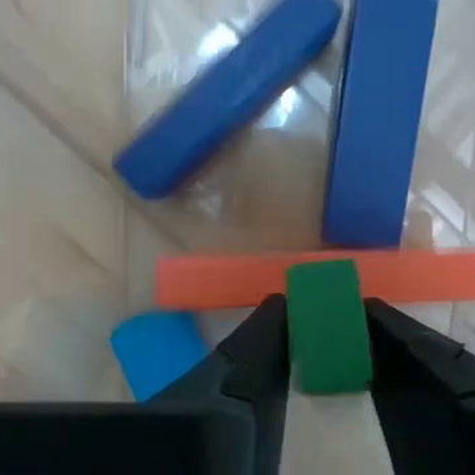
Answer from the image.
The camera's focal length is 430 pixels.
Reading the objects left to right like words in a sentence, does the orange bar located at column 420, row 277 come before or after the small green block located at column 327, row 323?

after

Suppose wrapping paper unrolled sideways across the frame reached the orange bar located at column 420, row 277 first and the small green block located at column 327, row 323 second. Which edge, right or left, did it start at?

right

